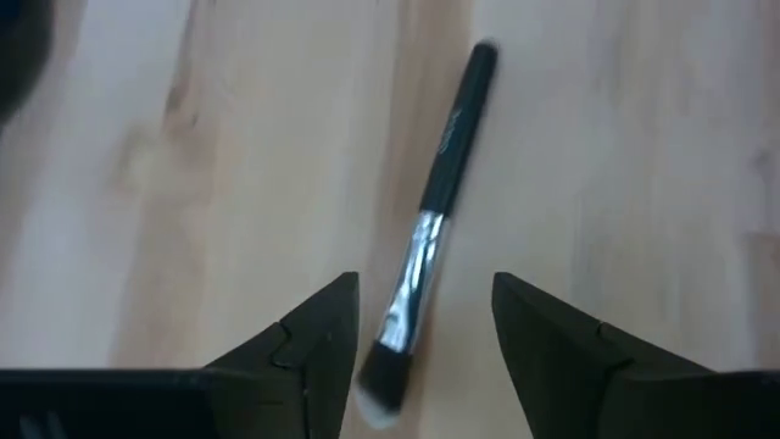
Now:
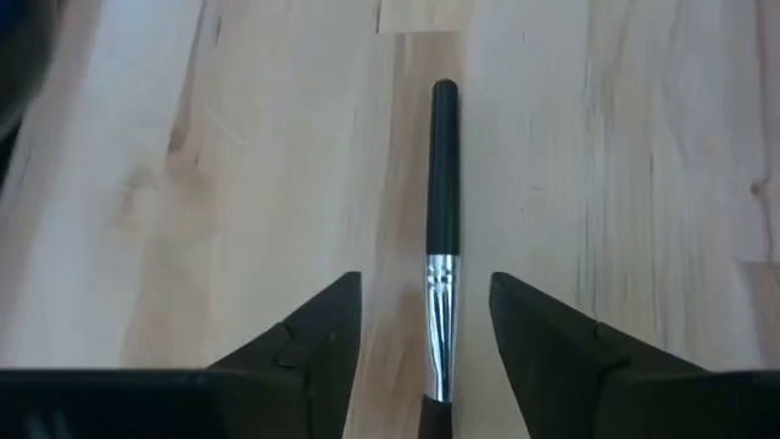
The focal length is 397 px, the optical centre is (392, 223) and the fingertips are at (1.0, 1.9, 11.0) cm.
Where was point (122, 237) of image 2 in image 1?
[117, 201]
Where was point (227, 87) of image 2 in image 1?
[226, 46]
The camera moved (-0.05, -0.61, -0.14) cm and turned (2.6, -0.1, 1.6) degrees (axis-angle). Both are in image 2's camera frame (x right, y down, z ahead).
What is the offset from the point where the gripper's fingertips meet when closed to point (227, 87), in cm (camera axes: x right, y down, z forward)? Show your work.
Same point in image 1: (226, 46)
Lens distortion: small
Corrected for the turn = (226, 46) rotated by (-2.6, 0.1, -1.6) degrees = (225, 72)
Shift in y = 72 - 87 = -15 px
Pixels from centre = 72 - 223 = -151 px
Depth = (focal length · move down - pixels from centre · move ahead) / shift = (397 · (-0.61) - (-151) · (-0.14)) / (-15) = (-242.17 - 21.14) / (-15) = -263.31 / (-15) = 17.6 cm
Right of the camera ≈ -7.4 cm
Down from the camera ≈ -6.1 cm
Offset = (right, down, depth) - fingertips = (-7.4, -6.1, 17.6) - (1.0, 1.9, 11.0) = (-8.4, -8.0, 6.6) cm
Would closing now pinch that exact spot? no
